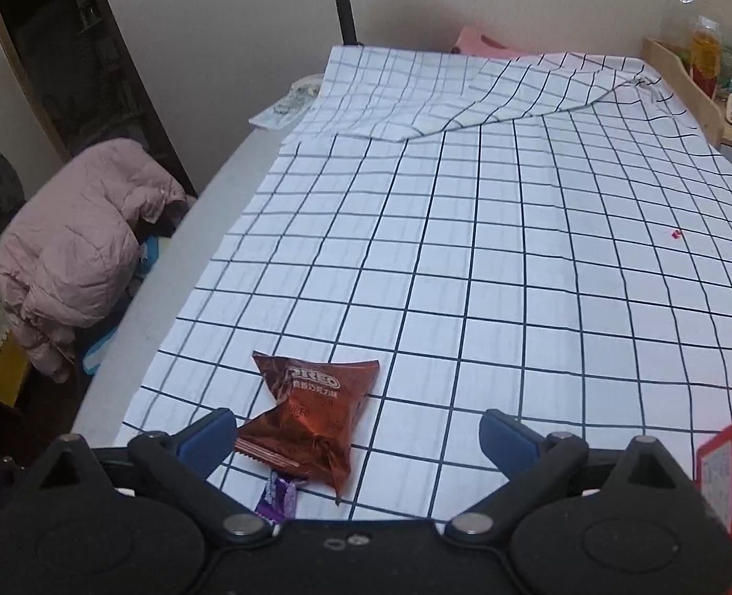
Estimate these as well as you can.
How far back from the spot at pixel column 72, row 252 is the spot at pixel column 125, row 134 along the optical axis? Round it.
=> 73 inches
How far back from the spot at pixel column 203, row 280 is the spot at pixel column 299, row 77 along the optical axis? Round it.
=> 18 inches
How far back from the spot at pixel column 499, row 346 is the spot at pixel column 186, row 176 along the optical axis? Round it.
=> 34 inches
